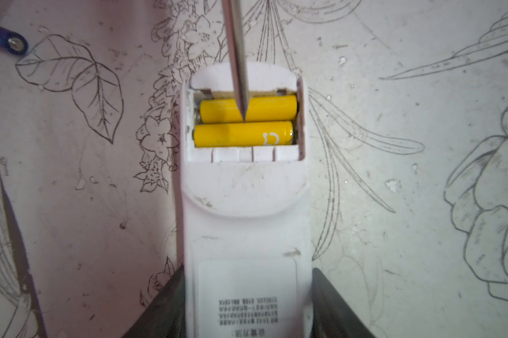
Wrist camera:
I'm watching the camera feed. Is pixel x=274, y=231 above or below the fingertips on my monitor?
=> above
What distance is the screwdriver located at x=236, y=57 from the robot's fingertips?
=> 3.5 inches
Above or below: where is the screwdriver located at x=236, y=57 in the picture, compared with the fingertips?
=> above
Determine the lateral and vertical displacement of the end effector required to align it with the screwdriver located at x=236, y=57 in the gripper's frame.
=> left: 0.1 inches and up: 3.5 inches
